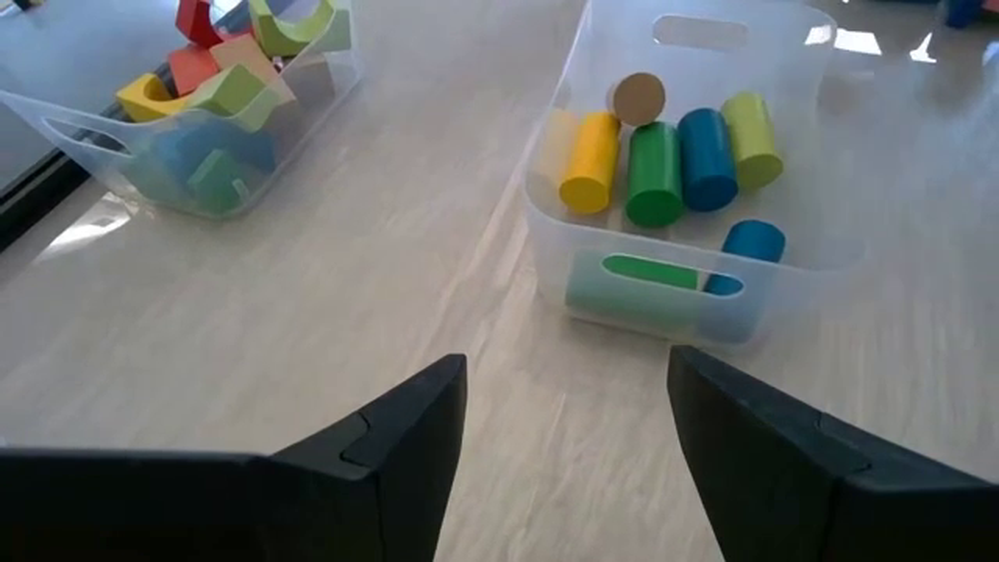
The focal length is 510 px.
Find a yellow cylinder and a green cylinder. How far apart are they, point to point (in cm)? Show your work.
Yellow cylinder: at (584, 189), depth ≈ 28.9 cm
Green cylinder: at (653, 208), depth ≈ 28.1 cm
Difference across the image ≈ 3.9 cm
Depth difference = 28.9 - 28.1 = 0.8 cm
Distance = √(difference across the image² + depth difference²) = √(3.9² + 0.8²) = 4.0 cm
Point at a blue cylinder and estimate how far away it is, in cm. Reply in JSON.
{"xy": [706, 142], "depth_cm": 29.2}
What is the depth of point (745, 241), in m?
0.252
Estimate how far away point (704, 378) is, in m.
0.088
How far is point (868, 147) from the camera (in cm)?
33.3
